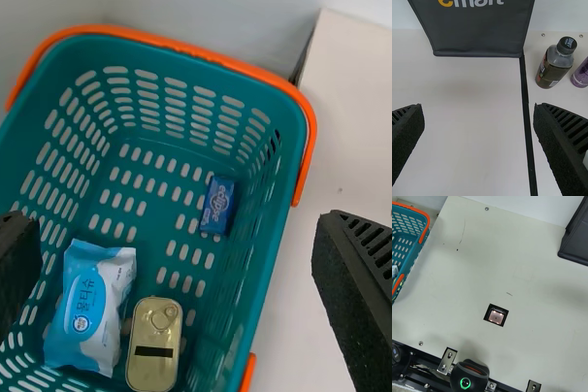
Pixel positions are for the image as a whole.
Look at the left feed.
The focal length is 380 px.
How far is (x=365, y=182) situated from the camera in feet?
1.277

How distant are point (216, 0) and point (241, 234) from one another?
0.306m

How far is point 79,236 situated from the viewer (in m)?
0.509

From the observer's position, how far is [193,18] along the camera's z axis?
52.8cm

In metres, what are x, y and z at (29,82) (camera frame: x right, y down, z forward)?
(-0.149, -0.103, 0.339)

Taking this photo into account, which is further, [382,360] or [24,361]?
[24,361]

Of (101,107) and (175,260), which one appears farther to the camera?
(175,260)

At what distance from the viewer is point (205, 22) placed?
0.529 m

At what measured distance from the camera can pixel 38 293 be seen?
0.458 m

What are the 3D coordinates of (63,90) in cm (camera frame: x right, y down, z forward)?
(-13.5, -10.8, 38.6)

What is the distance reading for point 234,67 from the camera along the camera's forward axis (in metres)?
0.368

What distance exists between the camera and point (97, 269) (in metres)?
0.443

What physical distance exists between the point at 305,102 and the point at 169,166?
0.794 feet

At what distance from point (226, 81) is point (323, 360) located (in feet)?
0.931

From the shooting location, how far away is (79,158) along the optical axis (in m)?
0.457

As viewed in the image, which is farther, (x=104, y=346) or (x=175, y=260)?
(x=175, y=260)

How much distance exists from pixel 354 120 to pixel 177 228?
258 millimetres
